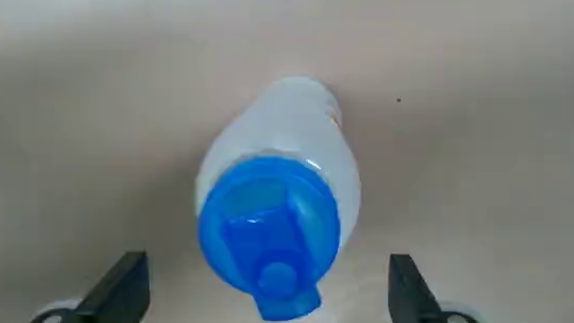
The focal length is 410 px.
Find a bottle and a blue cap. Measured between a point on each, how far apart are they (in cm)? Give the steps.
Bottle: pixel (278, 189), depth: about 17.4 cm
Blue cap: pixel (268, 227), depth: about 16.8 cm
Gap in the image plane: about 1.5 cm
Depth gap = 17.4 - 16.8 = 0.6 cm
Total distance = sqrt(gap in the image plane^2 + depth gap^2) = sqrt(1.5^2 + 0.6^2) = 1.6 cm
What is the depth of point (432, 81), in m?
0.397
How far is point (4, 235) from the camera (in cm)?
46.0
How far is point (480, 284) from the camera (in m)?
0.438
